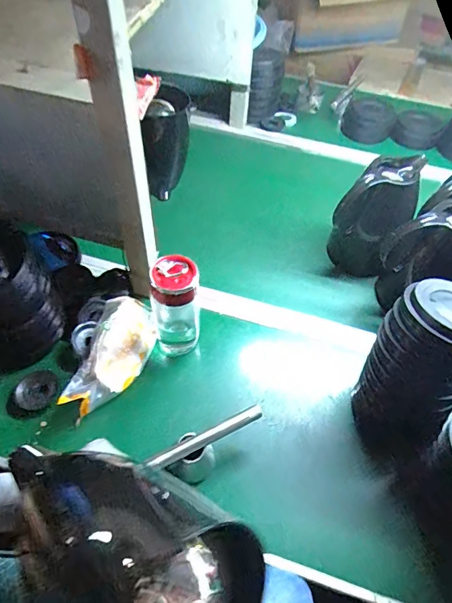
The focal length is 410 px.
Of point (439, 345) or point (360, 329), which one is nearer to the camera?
point (439, 345)

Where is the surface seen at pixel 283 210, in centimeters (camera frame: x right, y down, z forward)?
(12.4, -19.7, 89.5)

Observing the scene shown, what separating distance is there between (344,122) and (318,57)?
0.863 meters

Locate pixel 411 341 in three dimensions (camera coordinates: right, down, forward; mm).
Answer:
(236, 51, 523)

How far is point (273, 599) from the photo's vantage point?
1.424 feet

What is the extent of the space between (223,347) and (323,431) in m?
0.202

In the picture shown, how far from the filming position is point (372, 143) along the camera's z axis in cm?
114.8

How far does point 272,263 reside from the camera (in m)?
0.815

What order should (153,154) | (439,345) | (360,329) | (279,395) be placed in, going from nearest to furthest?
(439,345) < (279,395) < (360,329) < (153,154)

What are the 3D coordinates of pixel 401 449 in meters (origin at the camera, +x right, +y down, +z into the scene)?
(0.239, 0.202, 0.560)

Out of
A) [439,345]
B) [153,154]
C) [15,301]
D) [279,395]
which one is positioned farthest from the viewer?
[153,154]

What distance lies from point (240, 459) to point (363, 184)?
0.471 m

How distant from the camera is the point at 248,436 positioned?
59.2 centimetres

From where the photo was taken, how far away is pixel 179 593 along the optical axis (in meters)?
0.270

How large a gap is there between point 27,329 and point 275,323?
1.354 feet

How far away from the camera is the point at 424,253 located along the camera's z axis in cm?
64.4

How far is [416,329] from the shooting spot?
20.14 inches

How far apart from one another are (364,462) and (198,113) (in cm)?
90.6

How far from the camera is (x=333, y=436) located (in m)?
0.598

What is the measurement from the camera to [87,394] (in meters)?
0.546

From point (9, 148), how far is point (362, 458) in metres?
0.720

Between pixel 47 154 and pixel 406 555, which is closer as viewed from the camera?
pixel 406 555

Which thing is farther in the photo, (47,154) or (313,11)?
(313,11)
